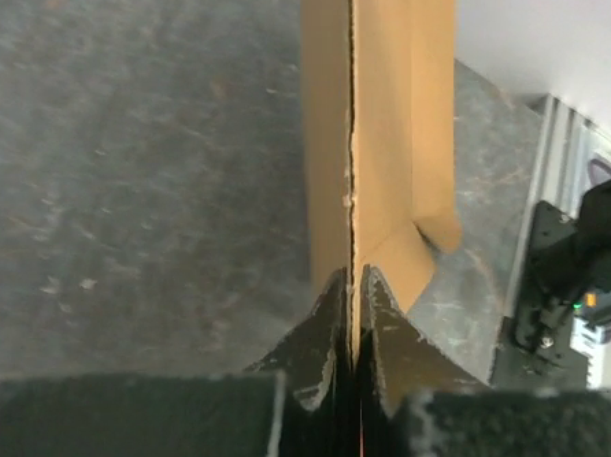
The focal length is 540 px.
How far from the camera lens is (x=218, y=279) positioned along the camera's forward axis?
1.507 feet

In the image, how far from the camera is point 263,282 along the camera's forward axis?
471 mm

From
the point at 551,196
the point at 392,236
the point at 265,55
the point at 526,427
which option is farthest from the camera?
the point at 551,196

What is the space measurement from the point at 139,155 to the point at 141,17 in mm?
165

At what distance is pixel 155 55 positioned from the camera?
53.6 centimetres

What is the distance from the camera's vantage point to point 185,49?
0.552 meters

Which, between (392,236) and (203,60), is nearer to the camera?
(392,236)

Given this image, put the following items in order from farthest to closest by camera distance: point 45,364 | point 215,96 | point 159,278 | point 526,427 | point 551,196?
point 551,196 → point 215,96 → point 159,278 → point 45,364 → point 526,427

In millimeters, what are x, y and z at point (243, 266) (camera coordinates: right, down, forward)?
(-52, 32, 471)

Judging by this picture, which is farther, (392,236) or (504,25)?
(504,25)

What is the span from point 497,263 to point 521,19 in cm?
33.7

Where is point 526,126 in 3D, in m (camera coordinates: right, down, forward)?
(0.298, -0.138, 0.693)

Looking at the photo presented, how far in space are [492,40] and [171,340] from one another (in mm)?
571

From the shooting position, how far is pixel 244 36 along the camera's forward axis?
1.927 ft

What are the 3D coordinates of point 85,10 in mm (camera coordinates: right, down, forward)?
(-211, -211, 531)

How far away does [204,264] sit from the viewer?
0.461m

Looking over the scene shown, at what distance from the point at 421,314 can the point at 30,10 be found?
46.0 centimetres

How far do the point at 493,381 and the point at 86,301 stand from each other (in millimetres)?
424

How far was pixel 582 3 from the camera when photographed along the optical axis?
62.4cm

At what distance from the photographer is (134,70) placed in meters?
0.520

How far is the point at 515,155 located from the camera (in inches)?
25.97

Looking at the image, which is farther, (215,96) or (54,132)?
(215,96)

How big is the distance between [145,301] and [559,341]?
411 millimetres
